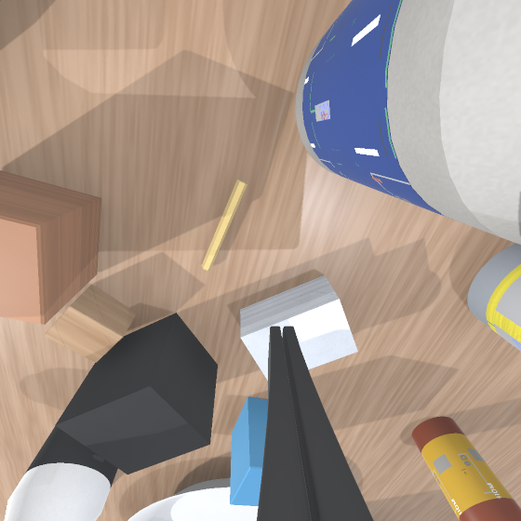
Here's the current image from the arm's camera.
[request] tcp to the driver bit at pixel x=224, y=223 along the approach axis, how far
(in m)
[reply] 0.071 m from the fingertips.
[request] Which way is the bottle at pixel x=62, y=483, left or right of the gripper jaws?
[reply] left
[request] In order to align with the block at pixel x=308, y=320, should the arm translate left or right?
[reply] Going by the photo, right.
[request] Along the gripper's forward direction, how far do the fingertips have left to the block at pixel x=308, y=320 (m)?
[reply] Around 0.050 m forward.
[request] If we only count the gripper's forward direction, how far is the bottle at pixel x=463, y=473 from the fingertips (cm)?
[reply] About 3.4 cm.
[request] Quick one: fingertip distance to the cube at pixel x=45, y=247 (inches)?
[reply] 3.7 in, roughly.
